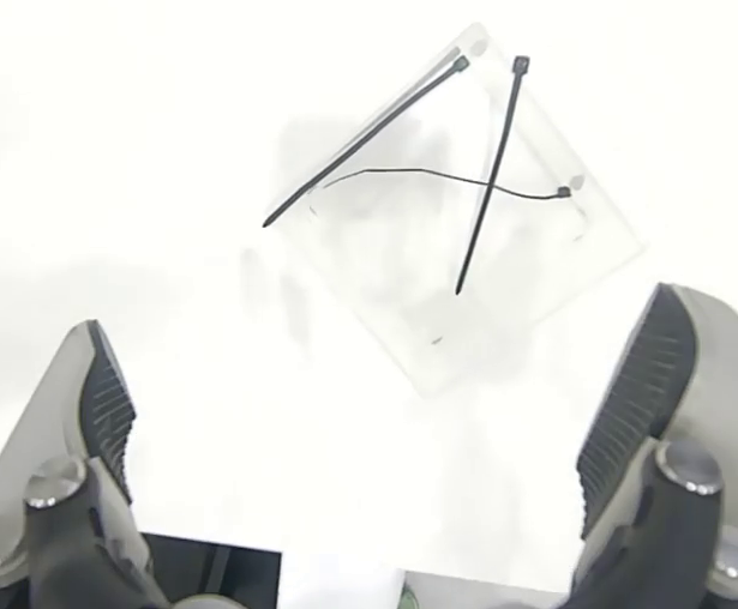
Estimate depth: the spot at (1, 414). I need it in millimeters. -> Roughly 268 mm.
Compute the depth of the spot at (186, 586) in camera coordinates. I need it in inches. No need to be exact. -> Roughly 25 in.
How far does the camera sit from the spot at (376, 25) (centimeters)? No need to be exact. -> Roughly 20 cm.
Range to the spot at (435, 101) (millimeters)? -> Roughly 206 mm.
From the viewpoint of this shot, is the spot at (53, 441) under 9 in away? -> Yep.
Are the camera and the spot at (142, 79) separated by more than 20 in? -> Nope.
